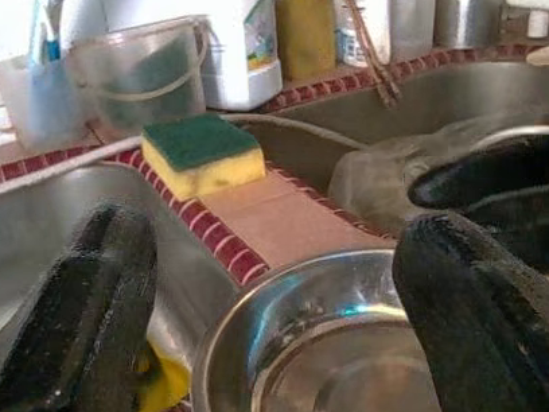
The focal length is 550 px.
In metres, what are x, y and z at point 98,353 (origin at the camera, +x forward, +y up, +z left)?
(0.066, -0.018, 0.022)

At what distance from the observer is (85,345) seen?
6.3 cm

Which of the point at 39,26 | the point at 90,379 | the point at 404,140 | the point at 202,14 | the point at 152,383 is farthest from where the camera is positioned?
the point at 404,140

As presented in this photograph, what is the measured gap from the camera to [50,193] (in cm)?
47.6

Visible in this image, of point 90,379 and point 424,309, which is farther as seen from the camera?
point 424,309

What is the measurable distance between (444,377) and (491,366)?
17 millimetres

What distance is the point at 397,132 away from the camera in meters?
0.65

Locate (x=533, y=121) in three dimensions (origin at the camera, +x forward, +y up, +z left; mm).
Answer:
(649, 98, -300)

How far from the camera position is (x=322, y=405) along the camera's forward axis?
217mm

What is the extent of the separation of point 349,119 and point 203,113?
0.18m

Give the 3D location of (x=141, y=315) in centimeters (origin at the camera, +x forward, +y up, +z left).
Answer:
(9.0, -1.8, 2.2)

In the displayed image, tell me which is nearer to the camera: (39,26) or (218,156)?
(218,156)

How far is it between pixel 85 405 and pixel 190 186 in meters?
0.33

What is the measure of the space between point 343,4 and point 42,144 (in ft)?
1.20

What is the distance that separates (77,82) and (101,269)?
0.45m

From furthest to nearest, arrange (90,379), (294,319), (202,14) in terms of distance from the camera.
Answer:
(202,14), (294,319), (90,379)

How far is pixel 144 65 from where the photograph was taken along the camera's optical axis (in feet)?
1.50

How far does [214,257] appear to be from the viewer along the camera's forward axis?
33.8 centimetres

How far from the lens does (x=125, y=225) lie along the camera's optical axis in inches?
3.61

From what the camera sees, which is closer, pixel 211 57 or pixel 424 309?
pixel 424 309

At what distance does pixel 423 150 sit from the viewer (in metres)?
0.63

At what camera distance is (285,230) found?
337 mm
